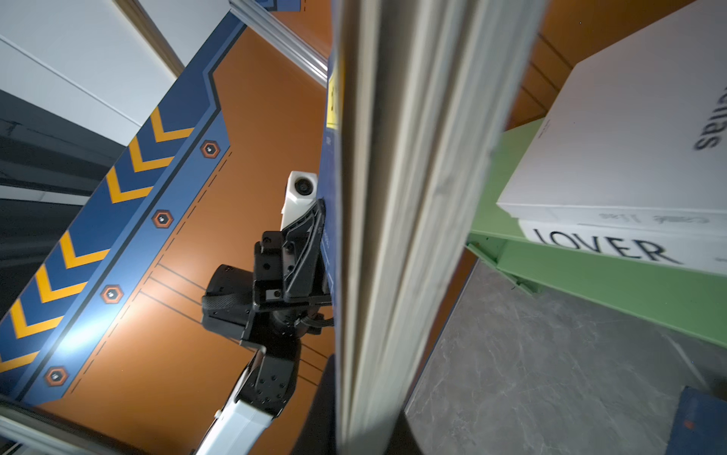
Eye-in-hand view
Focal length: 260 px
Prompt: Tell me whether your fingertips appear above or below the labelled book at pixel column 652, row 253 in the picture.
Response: The fingertips appear below the labelled book at pixel column 652, row 253 in the picture.

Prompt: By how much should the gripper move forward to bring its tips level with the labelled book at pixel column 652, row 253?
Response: The labelled book at pixel column 652, row 253 is 84mm ahead.

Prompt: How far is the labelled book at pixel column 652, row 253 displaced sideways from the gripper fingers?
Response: About 208mm to the right.

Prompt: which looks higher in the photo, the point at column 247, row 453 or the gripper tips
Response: In the photo, the gripper tips appear higher than the point at column 247, row 453.

